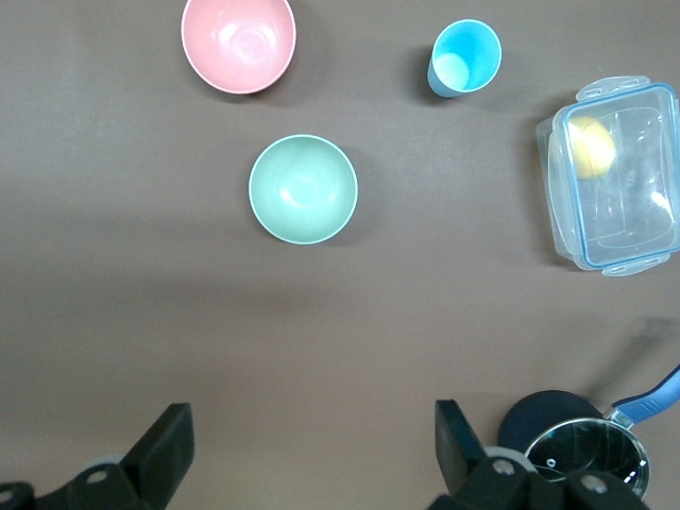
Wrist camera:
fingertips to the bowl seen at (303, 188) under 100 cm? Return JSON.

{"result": true}

